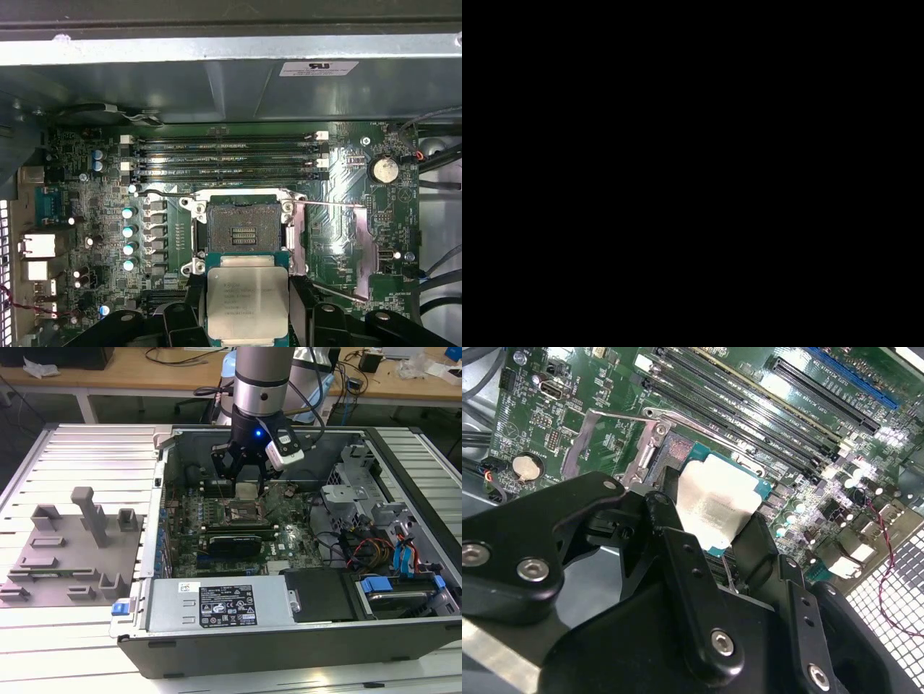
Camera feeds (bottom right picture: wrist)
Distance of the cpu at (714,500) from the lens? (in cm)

14.3 centimetres, roughly.

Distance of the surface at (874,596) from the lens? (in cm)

24.3 centimetres, roughly.

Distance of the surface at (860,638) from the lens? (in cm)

9.3 centimetres, roughly.

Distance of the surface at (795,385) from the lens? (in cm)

19.2 centimetres, roughly.

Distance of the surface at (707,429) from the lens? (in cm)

20.8 centimetres, roughly.

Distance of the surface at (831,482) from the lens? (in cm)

23.1 centimetres, roughly.

